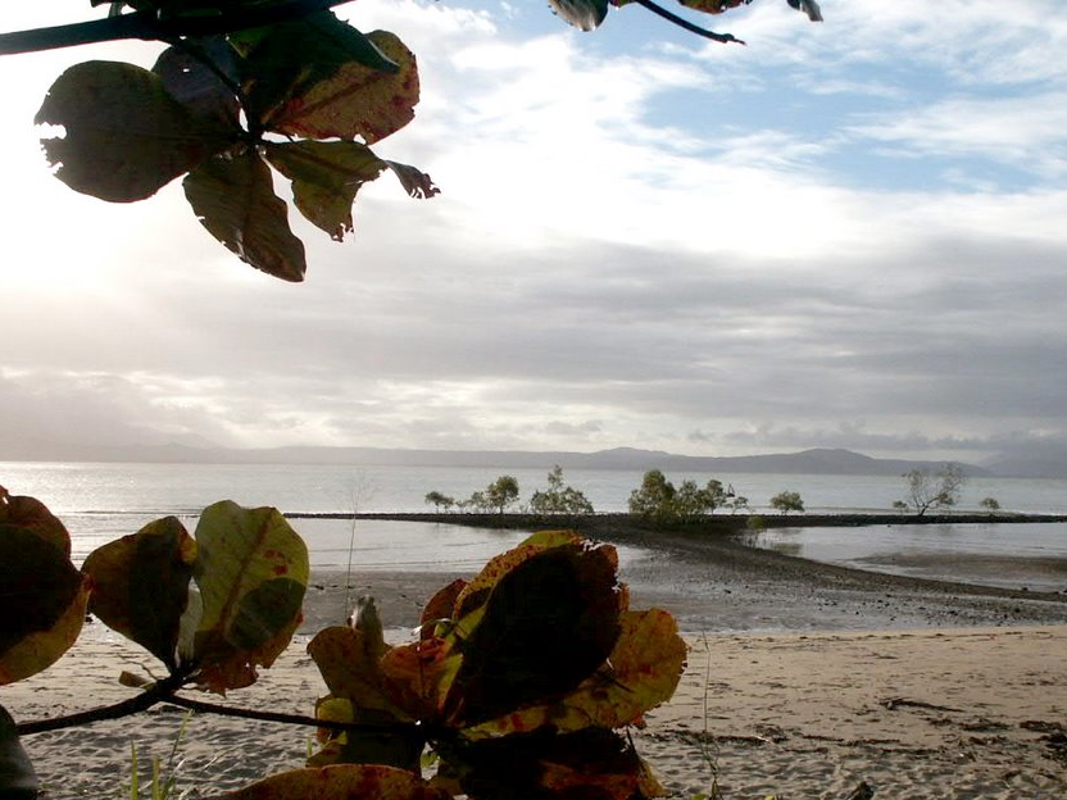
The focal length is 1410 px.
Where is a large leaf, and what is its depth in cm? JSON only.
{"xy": [612, 682], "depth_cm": 103.5}
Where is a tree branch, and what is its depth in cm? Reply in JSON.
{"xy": [108, 710], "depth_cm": 102.6}
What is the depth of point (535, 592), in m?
1.015
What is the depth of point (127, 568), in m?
1.025
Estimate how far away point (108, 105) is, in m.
1.019
